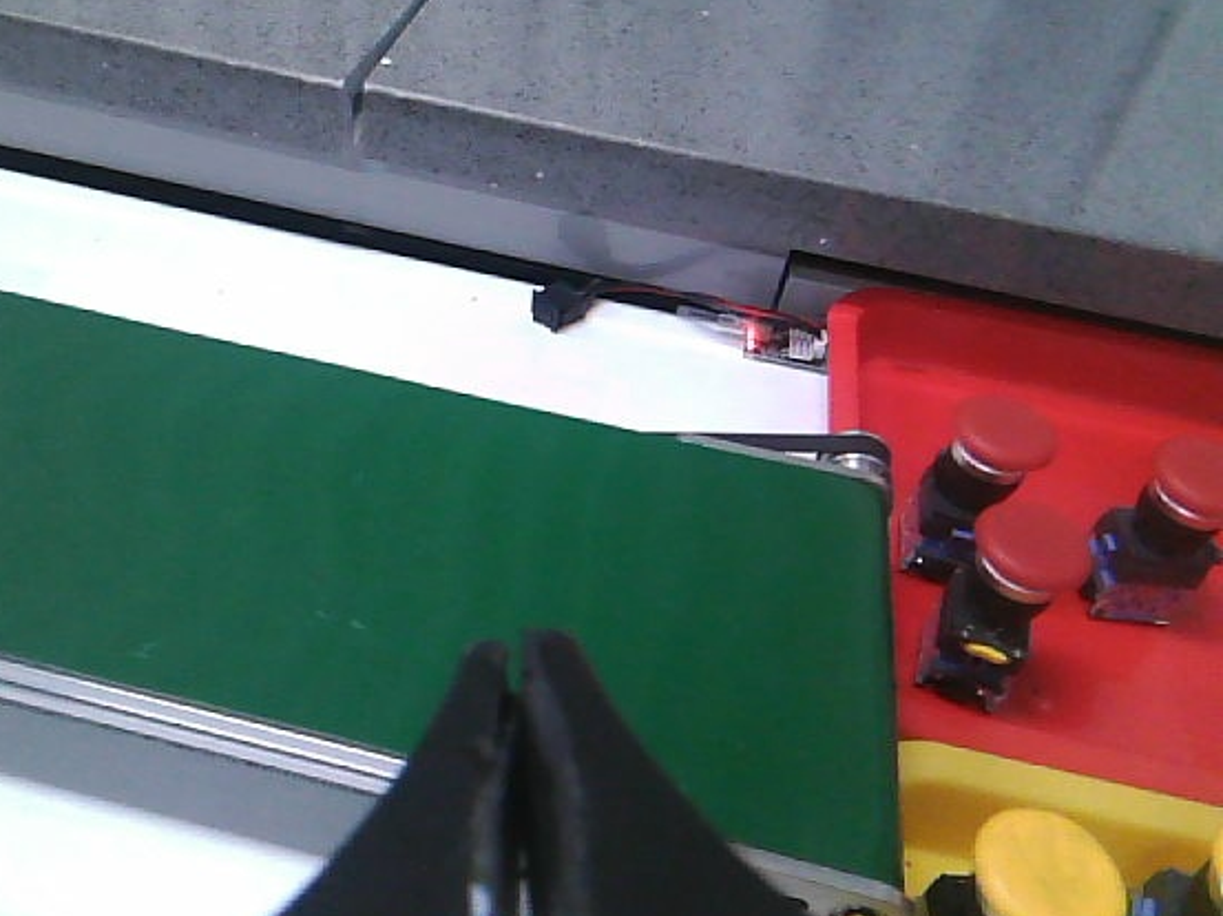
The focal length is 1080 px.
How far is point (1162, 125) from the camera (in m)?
0.57
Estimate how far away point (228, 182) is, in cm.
59.1
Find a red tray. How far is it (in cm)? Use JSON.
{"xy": [1113, 700], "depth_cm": 41.4}
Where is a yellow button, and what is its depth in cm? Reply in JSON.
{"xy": [1049, 881], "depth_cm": 28.0}
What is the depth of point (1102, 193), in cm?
50.9
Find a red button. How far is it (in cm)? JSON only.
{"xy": [1005, 434], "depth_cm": 40.5}
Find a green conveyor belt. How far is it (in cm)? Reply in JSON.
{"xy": [246, 529], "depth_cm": 35.2}
